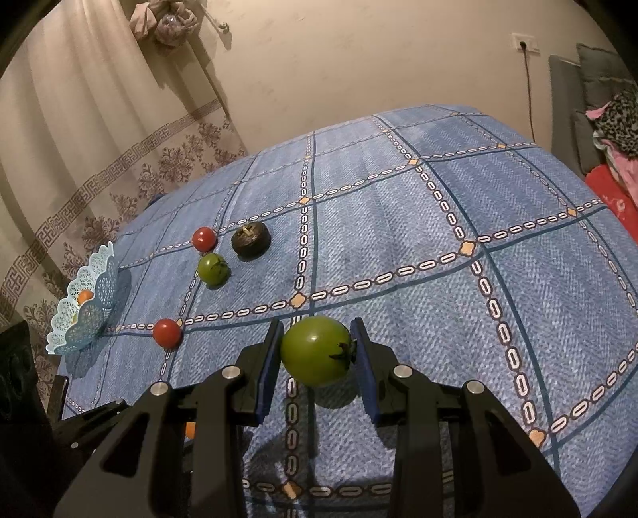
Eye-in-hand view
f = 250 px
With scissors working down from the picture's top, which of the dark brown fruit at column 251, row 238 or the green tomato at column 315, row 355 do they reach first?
The dark brown fruit.
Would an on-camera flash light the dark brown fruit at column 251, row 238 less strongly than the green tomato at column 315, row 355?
Yes.
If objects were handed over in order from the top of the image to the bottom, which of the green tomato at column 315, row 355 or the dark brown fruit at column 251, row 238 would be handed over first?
The dark brown fruit.
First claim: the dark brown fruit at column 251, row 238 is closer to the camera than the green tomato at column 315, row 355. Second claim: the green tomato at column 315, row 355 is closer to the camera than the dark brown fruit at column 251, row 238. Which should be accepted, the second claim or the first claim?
The second claim.
